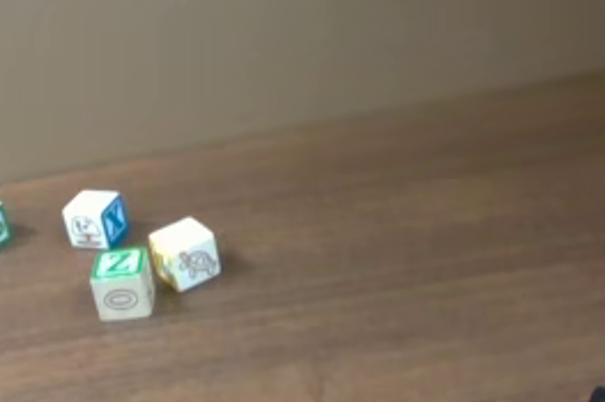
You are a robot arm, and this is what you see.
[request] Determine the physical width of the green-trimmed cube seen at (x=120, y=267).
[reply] Approximately 34mm.
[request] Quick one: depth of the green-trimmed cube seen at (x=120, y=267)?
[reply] Approximately 432mm.
